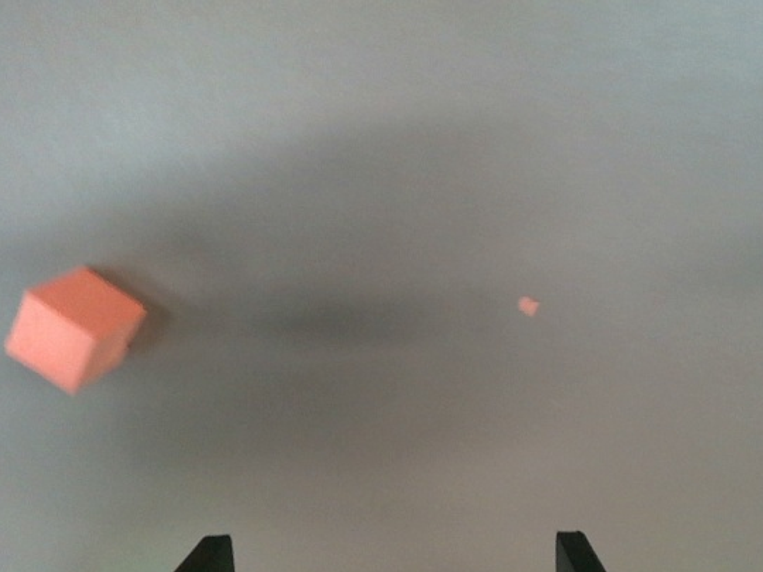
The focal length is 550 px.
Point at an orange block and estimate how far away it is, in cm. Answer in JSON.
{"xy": [72, 328], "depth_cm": 38.5}
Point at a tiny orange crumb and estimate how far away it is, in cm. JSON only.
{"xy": [529, 305], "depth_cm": 39.8}
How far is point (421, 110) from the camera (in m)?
0.353
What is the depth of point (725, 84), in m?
0.319
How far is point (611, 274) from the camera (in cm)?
37.9
